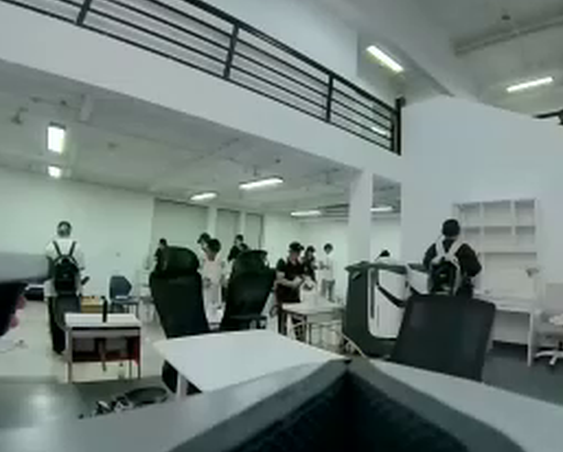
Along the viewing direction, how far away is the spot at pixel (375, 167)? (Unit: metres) 4.75
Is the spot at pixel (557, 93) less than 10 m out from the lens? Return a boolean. true
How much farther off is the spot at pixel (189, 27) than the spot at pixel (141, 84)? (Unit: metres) 0.51
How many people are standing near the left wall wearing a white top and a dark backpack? There is one person like that.
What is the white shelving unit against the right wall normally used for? It is normally used for storing or displaying things such as books.
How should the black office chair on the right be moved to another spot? Push it gently by its backrest.
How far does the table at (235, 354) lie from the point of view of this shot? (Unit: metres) 1.35
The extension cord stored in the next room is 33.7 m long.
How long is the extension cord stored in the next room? The extension cord is 33.7 m long.
